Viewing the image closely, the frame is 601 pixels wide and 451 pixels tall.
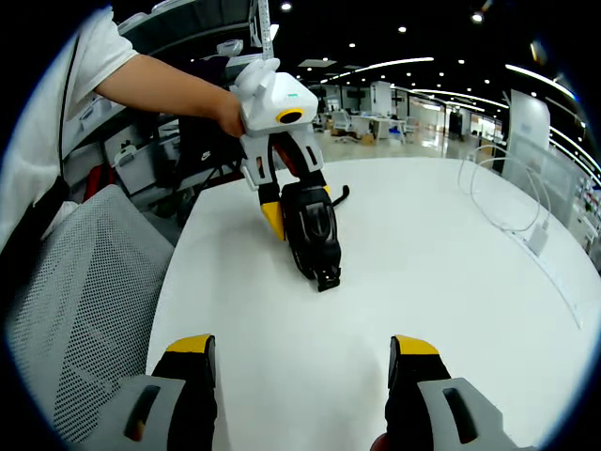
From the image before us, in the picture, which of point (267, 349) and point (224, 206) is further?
point (224, 206)

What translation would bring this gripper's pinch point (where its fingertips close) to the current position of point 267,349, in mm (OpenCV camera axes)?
(-35, 34, 26)

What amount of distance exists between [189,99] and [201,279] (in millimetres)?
250

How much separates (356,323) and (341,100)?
6.172 meters

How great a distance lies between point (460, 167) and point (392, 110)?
5.412 metres

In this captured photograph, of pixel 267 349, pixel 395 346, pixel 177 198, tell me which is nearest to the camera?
pixel 395 346

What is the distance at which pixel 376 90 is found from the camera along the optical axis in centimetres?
412.9

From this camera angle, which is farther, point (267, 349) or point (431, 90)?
point (431, 90)

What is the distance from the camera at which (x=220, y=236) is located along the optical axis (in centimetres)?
30.4

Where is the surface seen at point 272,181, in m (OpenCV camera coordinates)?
(-0.035, -0.066, 0.223)

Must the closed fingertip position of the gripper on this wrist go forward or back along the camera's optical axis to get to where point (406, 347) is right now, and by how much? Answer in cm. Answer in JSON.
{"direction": "back", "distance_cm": 4.6}

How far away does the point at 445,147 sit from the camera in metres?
3.643

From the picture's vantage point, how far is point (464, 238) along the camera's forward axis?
0.762ft

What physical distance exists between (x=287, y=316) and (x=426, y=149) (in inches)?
191.01

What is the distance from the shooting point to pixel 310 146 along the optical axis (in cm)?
23.2

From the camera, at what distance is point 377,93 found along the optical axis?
416.7cm

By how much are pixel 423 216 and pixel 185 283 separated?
375 mm

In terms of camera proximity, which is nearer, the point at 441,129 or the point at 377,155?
the point at 377,155

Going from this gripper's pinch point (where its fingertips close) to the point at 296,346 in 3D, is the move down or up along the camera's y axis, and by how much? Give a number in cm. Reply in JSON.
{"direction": "down", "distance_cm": 3.0}

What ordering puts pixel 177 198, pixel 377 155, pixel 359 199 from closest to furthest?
pixel 359 199, pixel 177 198, pixel 377 155

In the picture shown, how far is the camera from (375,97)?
4.262 meters

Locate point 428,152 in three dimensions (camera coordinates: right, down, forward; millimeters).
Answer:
(2700, -1851, 3366)

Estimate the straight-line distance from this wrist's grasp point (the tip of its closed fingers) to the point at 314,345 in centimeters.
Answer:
4.0

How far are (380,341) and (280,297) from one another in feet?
0.356

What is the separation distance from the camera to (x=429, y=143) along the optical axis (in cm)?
385.9

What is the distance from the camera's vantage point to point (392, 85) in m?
3.910

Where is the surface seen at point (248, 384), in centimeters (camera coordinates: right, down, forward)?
(-4.4, 11.7, 12.4)
